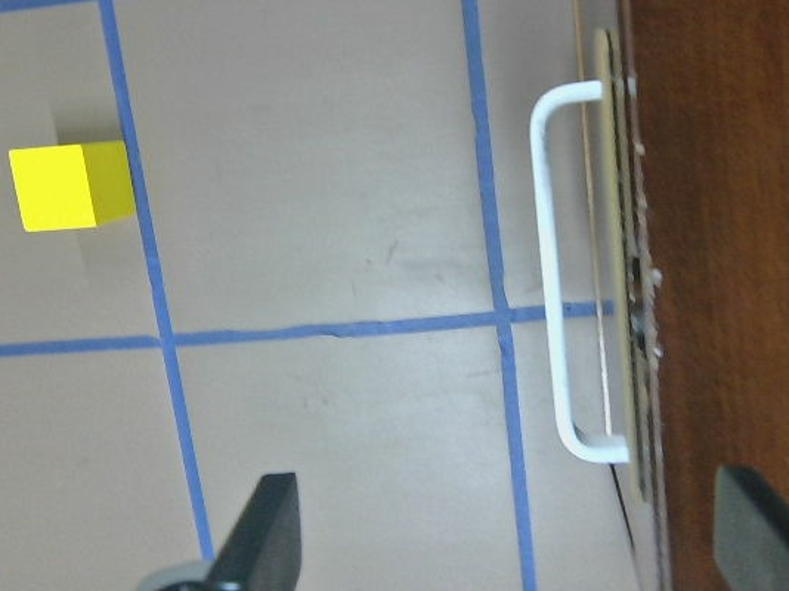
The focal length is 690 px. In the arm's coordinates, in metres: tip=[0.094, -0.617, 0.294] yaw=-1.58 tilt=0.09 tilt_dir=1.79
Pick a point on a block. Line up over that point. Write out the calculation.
Block: pixel (70, 185)
Going straight down, the gripper lands at: (513, 263)
Gap right in the image ~ -0.275 m
Gap up in the image ~ 0.060 m
Image right, in the arm's axes = (cos(yaw), sin(yaw)) = (cos(-1.58), sin(-1.58)) = (-0.009, -1.000)
Image up, in the arm's axes = (-sin(yaw), cos(yaw)) = (1.000, -0.009)
Move = gap right * image right + gap up * image up = -0.275 * (-0.009, -1.000) + 0.060 * (1.000, -0.009) = (0.062, 0.274) m
New position = tip + move = (0.094, -0.617) + (0.062, 0.274) = (0.156, -0.343) m
Distance to move = sqrt(0.062**2 + 0.274**2) = 0.281 m
Lined up before the move (within 0.02 m)? 0.281 >= 0.02, so no
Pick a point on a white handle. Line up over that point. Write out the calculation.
White handle: pixel (591, 446)
Going straight down, the gripper lands at: (513, 263)
Gap right in the image ~ 0.039 m
Gap up in the image ~ -0.067 m
Image right, in the arm's axes = (cos(yaw), sin(yaw)) = (cos(-1.58), sin(-1.58)) = (-0.009, -1.000)
Image up, in the arm's axes = (-sin(yaw), cos(yaw)) = (1.000, -0.009)
Move = gap right * image right + gap up * image up = 0.039 * (-0.009, -1.000) + (-0.067) * (1.000, -0.009) = (-0.067, -0.038) m
New position = tip + move = (0.094, -0.617) + (-0.067, -0.038) = (0.027, -0.655) m
Distance to move = sqrt((-0.067)**2 + (-0.038)**2) = 0.077 m
Lined up before the move (within 0.02 m)? 0.077 >= 0.02, so no
